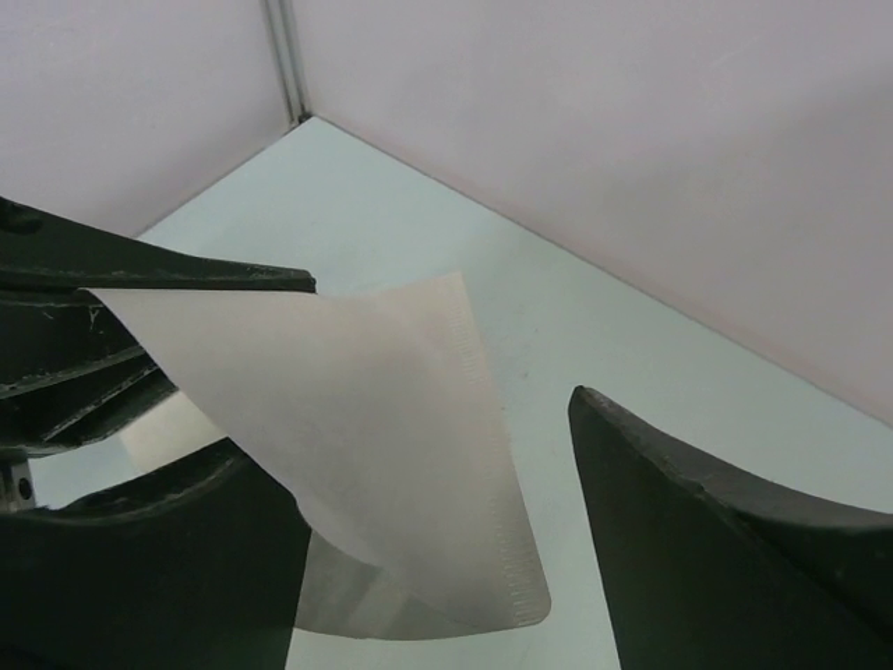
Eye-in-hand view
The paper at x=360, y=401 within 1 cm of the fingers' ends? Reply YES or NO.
NO
